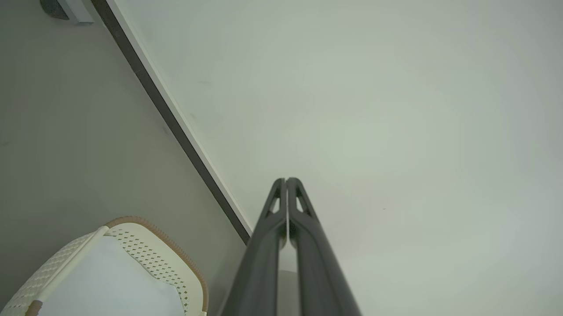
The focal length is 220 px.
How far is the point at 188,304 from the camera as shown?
1.406 ft
